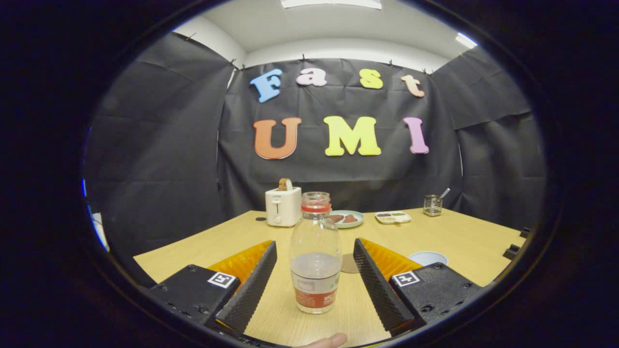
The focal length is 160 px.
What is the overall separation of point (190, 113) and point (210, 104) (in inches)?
7.75

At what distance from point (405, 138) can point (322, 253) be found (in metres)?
1.016

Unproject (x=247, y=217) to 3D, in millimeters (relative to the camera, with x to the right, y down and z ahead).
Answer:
(-334, 218, 731)

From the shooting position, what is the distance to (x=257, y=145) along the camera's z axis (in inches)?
37.17

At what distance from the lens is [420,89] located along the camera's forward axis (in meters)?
0.887

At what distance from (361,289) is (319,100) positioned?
1118 millimetres

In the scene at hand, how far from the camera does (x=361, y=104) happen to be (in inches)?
36.43

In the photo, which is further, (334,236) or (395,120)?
(395,120)

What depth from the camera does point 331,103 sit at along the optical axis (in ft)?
3.078

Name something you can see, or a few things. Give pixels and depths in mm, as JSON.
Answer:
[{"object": "bottle", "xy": [315, 251], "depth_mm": 135}]

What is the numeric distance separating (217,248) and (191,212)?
1.845 ft

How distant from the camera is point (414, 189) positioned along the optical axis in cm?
86.2

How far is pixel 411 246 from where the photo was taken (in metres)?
0.326

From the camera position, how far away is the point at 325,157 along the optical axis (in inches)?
35.74

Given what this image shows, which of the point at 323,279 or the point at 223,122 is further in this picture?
the point at 223,122

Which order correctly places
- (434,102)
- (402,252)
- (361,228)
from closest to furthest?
(402,252) → (361,228) → (434,102)

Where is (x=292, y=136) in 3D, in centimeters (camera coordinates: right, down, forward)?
(-13.1, -31.1, 93.4)

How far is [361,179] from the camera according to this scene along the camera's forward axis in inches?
34.58
